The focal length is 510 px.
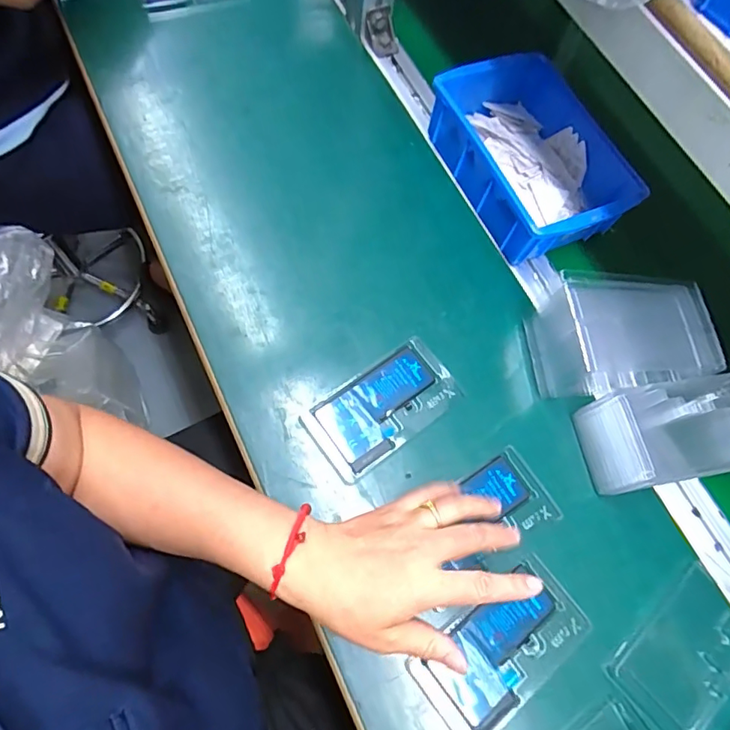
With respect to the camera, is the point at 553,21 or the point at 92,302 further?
the point at 92,302

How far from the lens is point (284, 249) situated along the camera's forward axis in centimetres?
48.6

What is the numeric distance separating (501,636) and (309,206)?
1.359ft

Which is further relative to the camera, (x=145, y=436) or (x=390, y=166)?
(x=390, y=166)

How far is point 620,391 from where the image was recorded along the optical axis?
0.402m

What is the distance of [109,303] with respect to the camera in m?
1.181

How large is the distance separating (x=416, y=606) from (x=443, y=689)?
0.092m

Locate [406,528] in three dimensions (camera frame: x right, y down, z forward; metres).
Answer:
(0.028, 0.110, 0.344)

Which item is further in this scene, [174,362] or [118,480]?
[174,362]

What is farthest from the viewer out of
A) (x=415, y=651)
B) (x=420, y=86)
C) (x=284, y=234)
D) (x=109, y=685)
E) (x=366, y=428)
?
(x=420, y=86)

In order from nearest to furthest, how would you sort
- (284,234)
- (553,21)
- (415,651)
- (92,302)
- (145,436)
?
(415,651), (145,436), (284,234), (553,21), (92,302)

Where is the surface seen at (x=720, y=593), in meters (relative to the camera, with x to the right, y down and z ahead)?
(0.279, 0.180, 0.403)

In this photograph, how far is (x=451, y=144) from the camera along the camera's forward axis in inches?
20.00

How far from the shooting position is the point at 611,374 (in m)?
0.405

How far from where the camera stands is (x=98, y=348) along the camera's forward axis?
0.984 meters

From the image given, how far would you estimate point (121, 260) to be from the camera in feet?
3.969

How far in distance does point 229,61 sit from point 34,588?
1.878ft

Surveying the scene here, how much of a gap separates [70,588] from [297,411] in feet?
0.716

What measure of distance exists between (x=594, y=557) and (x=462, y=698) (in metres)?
0.151

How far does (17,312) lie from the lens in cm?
77.7

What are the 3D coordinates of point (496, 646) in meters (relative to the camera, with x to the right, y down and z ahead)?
(0.096, 0.206, 0.375)

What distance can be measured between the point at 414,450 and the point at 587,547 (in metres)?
0.160

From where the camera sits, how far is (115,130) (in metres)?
0.524
